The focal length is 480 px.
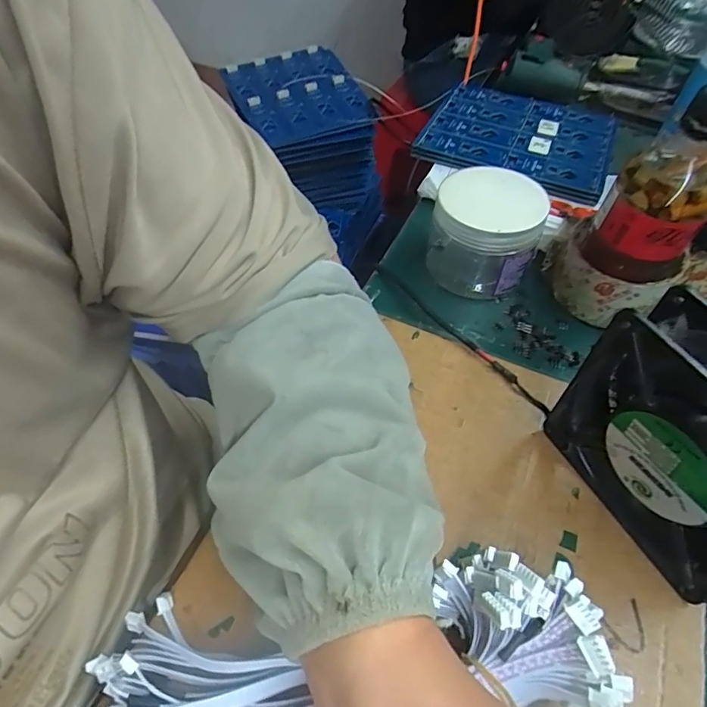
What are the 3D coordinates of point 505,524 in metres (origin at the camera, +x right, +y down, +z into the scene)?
(0.089, 0.100, 0.281)

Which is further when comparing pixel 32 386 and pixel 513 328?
pixel 513 328

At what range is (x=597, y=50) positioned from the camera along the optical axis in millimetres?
662

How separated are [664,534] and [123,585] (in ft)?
0.958

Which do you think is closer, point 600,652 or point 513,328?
point 600,652

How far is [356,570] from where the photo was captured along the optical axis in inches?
6.90

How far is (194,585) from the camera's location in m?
0.259

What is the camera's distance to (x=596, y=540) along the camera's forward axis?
274mm

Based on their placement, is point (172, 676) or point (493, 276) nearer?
point (172, 676)

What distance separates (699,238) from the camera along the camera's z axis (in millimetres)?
344

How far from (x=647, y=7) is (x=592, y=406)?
56.5 cm

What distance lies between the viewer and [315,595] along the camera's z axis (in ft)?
0.580

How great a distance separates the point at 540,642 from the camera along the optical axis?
210mm

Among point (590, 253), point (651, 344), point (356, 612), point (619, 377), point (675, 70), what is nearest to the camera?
point (356, 612)

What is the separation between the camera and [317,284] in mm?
269

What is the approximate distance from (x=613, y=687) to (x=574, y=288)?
0.847ft

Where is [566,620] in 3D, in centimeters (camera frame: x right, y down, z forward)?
(9.3, 11.7, 20.9)

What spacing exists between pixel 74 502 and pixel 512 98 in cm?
58.8

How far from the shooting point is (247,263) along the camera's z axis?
242 millimetres

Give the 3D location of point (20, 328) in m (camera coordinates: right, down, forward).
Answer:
(-0.127, -0.009, 0.181)

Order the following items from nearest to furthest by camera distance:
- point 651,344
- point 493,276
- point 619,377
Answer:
point 651,344 → point 619,377 → point 493,276

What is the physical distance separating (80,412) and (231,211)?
11.7 cm

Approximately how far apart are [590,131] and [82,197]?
522 millimetres
